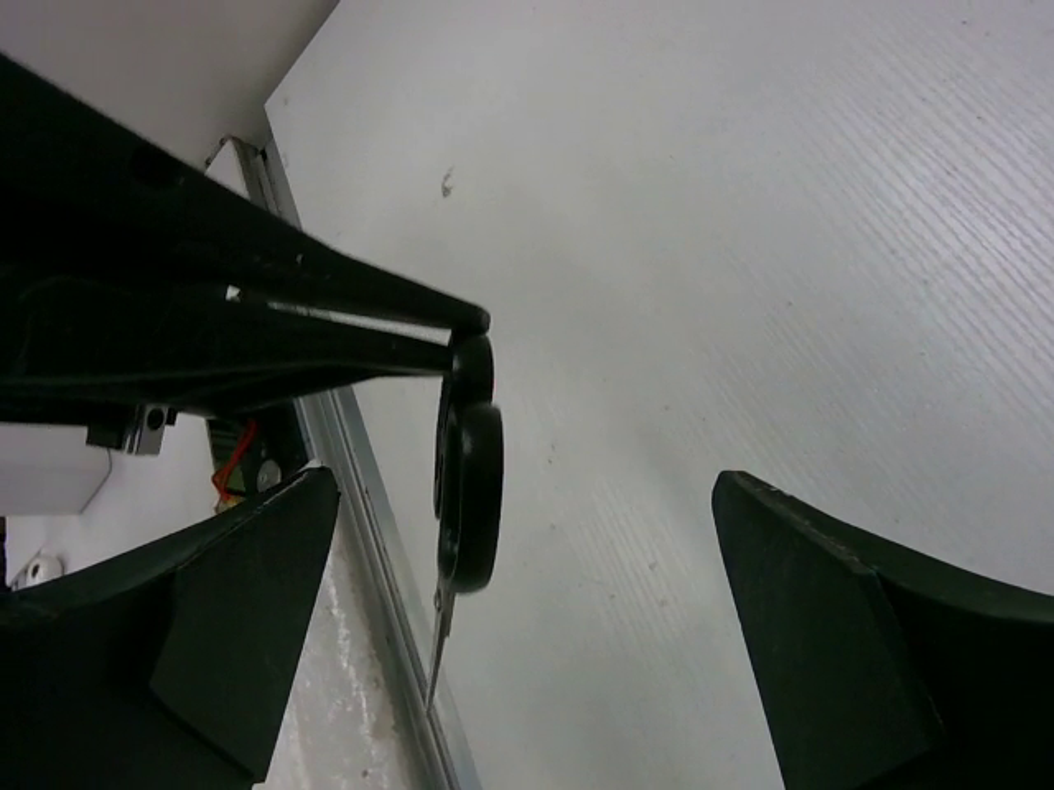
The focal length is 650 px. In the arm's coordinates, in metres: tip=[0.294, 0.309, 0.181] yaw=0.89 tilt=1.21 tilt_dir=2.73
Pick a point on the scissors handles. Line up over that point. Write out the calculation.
Scissors handles: at (476, 494)
Spot straight below the gripper: (521, 483)
Error right in the picture ≈ 0.002 m
Error up in the picture ≈ -0.004 m
Picture right, in the arm's axes = (cos(yaw), sin(yaw)) = (cos(0.89), sin(0.89)) = (0.629, 0.777)
Picture up, in the arm's axes = (-sin(yaw), cos(yaw)) = (-0.777, 0.629)
Move = error right · picture right + error up · picture up = 0.002 · (0.629, 0.777) + (-0.004) · (-0.777, 0.629) = (0.004, -0.001) m
New position = tip + move = (0.294, 0.309) + (0.004, -0.001) = (0.298, 0.308) m
Distance to move = √(0.004² + (-0.001)²) = 0.004 m
Lined up to begin with (within 0.02 m)? 0.004 < 0.02, so yes
